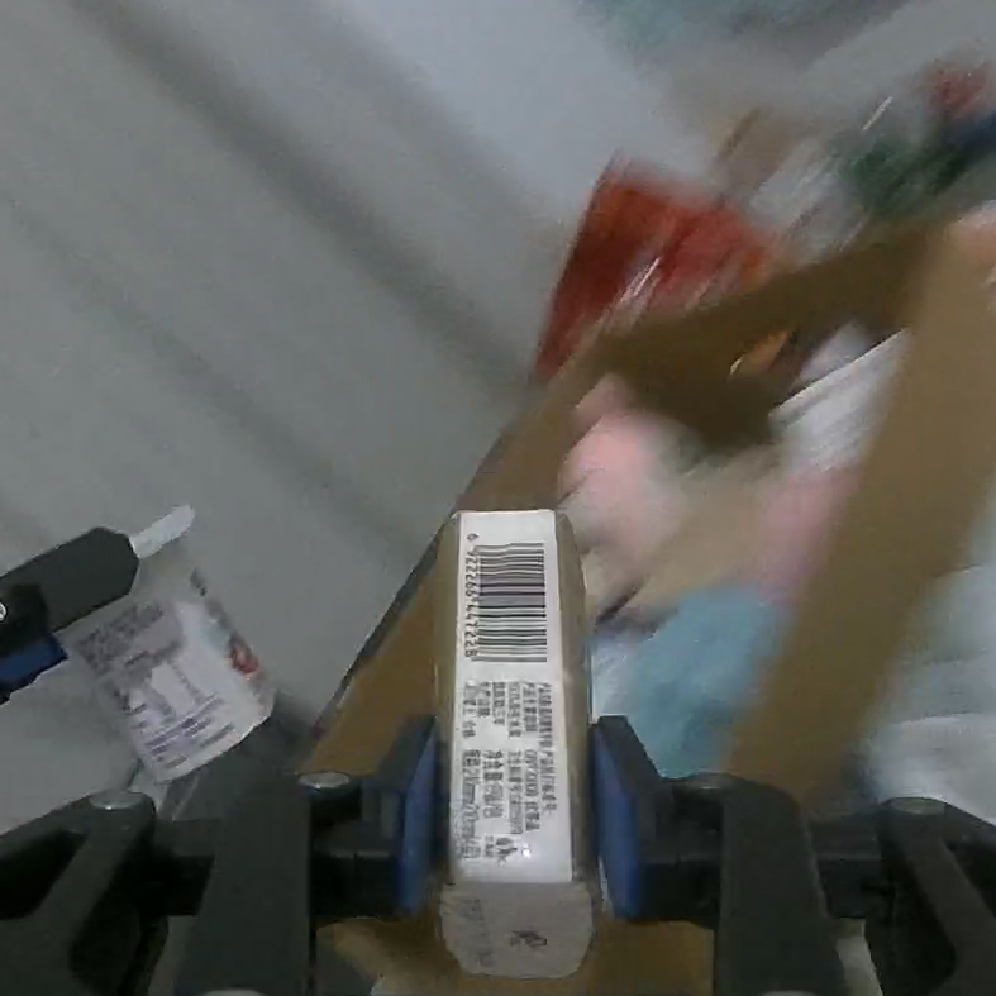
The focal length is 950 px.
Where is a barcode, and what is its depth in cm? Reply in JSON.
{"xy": [506, 575], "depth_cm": 14.5}
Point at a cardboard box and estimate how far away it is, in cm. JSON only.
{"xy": [971, 386], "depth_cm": 36.1}
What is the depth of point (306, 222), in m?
1.693
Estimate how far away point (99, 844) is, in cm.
8.0
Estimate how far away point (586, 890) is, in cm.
11.3
